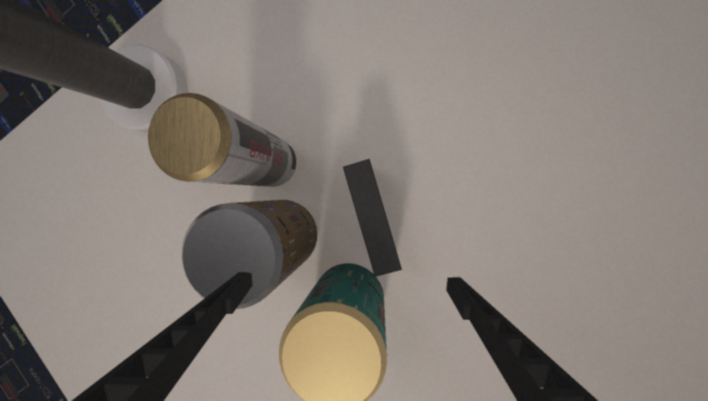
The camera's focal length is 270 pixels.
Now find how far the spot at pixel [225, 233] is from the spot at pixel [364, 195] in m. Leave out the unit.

0.10

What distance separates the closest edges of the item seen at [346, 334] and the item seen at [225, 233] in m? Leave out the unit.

0.02

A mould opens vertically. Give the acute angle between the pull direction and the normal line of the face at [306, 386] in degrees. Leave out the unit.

0

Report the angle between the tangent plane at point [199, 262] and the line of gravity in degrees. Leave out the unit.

90

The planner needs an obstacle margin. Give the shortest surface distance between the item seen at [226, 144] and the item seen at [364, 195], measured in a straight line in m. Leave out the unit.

0.06

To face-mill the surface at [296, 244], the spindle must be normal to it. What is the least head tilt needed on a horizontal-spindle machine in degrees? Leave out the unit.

0

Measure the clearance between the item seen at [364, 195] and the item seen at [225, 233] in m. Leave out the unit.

0.05

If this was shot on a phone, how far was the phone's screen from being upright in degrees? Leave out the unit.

84

